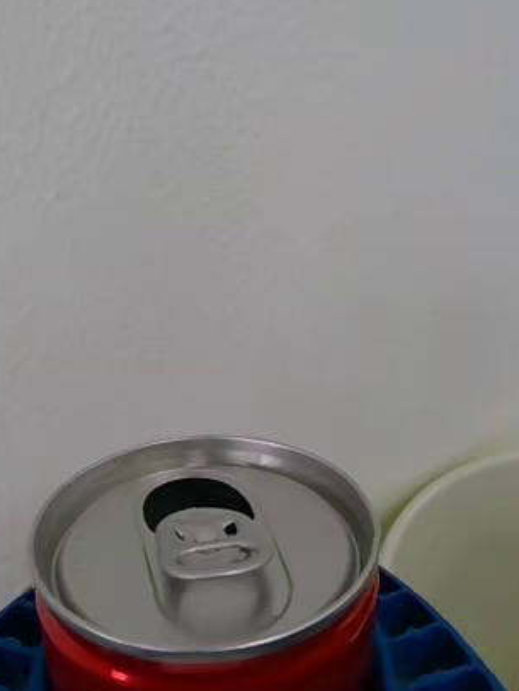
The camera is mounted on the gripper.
- Do you think the spot at pixel (x=371, y=225) or the spot at pixel (x=157, y=332) is closer to the camera?
- The spot at pixel (x=157, y=332).
- Can you tell me whether the spot at pixel (x=484, y=463) or the spot at pixel (x=315, y=411) is closer to the camera?
- The spot at pixel (x=315, y=411).
- depth from camera for the spot at pixel (x=155, y=378)
Roughly is fine.
- 21 cm.
- How far away does the spot at pixel (x=31, y=502) sit from the point where this was shot? Roughly is fine.
- 20 cm.
- What is the true 3D distance from the spot at pixel (x=315, y=411) to the spot at pixel (x=484, y=463)? Roughly is fine.
- 12 cm.
- Is it more than 50 cm from the camera to the spot at pixel (x=295, y=414)?
- Nope.
